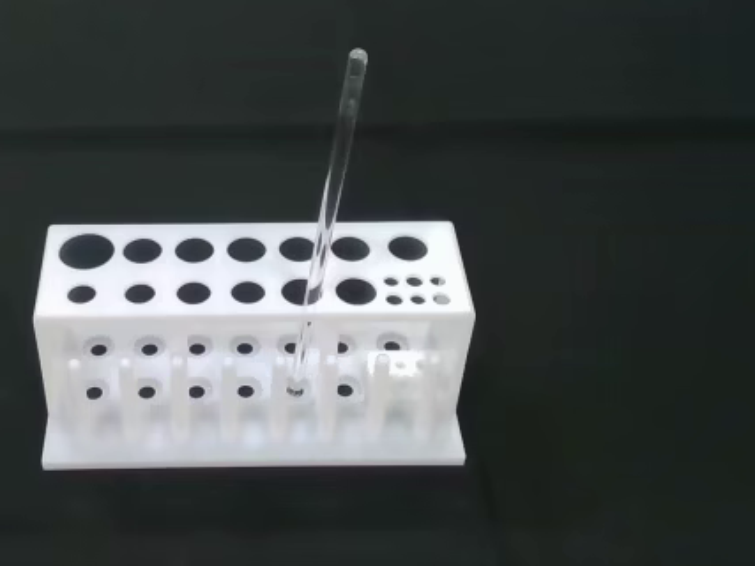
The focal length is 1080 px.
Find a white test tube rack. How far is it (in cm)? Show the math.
Location: (165, 322)
Opposite edges: (38, 347), (469, 342)
Size in pixels = sqrt((469 - 38)^2 + (347 - 342)^2) = 431 px
Actual size: about 22.8 cm
Depth = focal length * actual size / size in pixels = 1080 * 22.8 / 431 = 57.1 cm
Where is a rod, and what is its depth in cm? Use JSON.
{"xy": [358, 61], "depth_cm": 45.1}
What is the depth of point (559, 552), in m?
0.553
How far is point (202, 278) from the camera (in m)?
0.574
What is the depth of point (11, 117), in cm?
82.8
